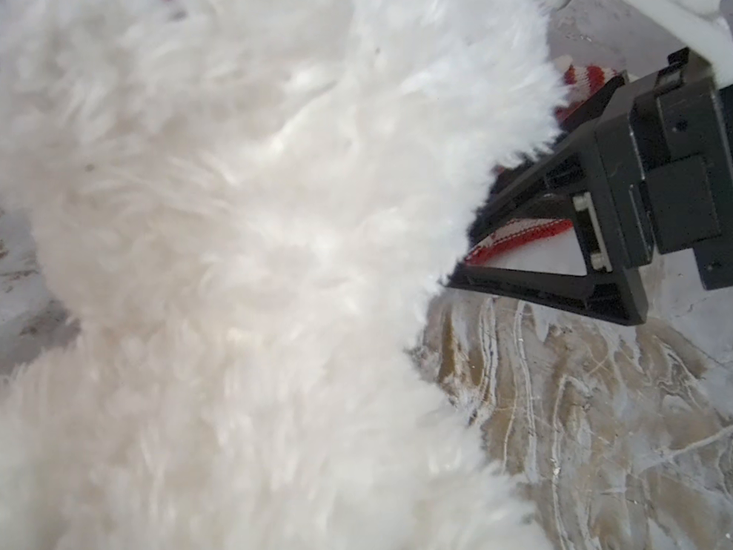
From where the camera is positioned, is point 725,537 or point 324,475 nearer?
point 324,475

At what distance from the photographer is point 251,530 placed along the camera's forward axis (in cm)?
6.6

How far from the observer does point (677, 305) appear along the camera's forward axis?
363mm

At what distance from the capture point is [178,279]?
7.7cm

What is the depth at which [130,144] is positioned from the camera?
0.237 ft

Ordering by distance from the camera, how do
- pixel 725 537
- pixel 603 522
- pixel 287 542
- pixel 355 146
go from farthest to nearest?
1. pixel 725 537
2. pixel 603 522
3. pixel 355 146
4. pixel 287 542

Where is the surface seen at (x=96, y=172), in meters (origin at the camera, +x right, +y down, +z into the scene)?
(-0.043, -0.016, 0.073)

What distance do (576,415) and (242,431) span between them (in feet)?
0.848

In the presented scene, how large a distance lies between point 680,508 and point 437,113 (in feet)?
0.897

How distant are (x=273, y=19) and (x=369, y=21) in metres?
0.018

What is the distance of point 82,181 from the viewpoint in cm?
7.4

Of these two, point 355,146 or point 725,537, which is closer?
point 355,146

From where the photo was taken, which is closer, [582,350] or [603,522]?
[603,522]

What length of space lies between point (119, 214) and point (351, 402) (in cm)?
4.8

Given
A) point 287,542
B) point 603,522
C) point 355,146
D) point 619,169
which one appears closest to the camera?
point 287,542

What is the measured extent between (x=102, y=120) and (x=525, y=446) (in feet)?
0.830

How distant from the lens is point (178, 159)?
74mm

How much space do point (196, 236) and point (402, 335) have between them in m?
0.044

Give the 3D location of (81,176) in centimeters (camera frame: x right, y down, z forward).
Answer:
(-4.6, -1.5, 7.4)

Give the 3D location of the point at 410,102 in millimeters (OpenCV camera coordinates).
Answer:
(6, -27, 95)

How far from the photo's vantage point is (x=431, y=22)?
0.098m

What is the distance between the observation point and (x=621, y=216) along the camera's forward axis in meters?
0.202

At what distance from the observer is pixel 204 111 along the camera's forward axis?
74 mm
